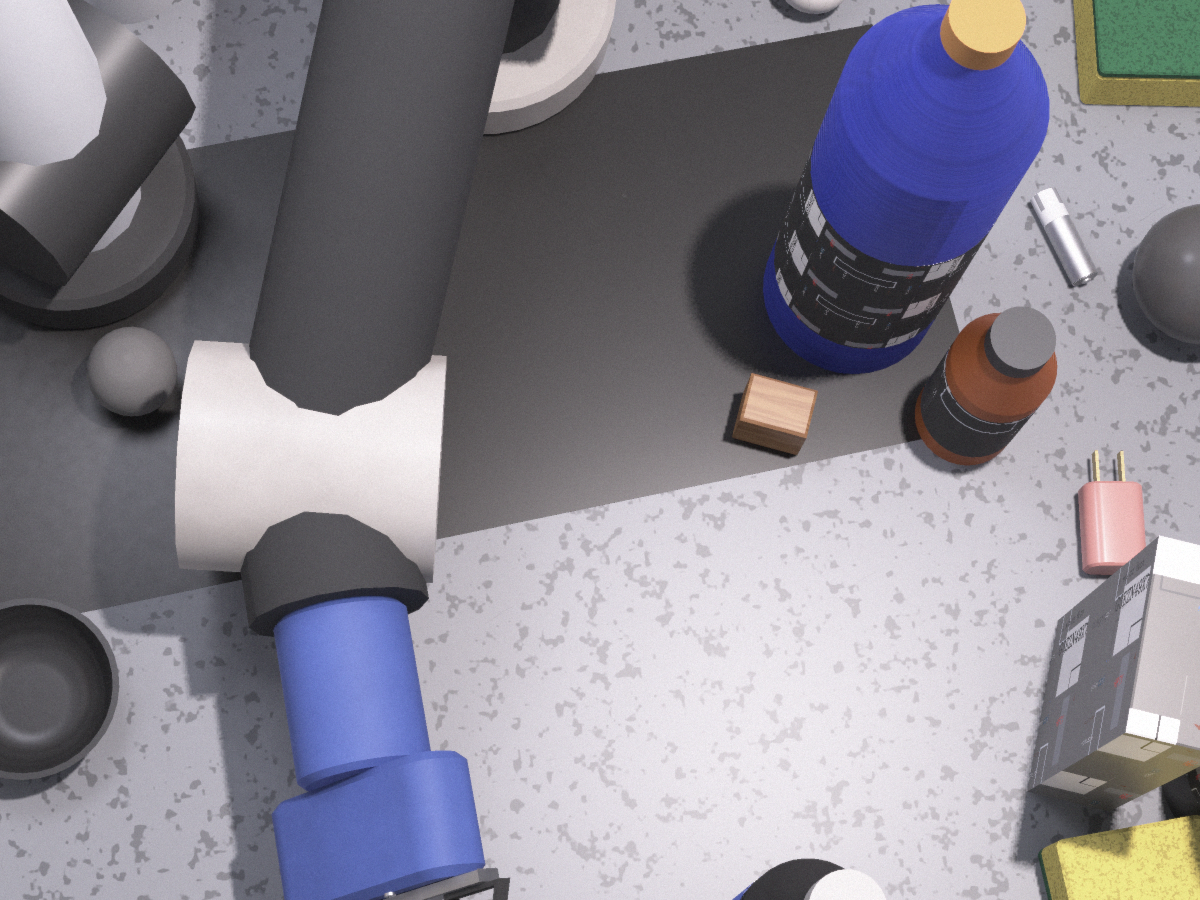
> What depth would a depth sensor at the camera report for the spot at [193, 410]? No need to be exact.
1055 mm
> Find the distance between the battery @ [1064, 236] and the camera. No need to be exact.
1245 mm
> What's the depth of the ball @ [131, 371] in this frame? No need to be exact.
1160 mm
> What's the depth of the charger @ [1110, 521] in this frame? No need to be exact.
1196 mm
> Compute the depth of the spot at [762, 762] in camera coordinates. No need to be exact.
1173 mm
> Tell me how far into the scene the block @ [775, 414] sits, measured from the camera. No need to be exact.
1187 mm
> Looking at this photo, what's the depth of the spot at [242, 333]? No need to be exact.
1213 mm
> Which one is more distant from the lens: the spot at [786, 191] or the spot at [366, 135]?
The spot at [786, 191]
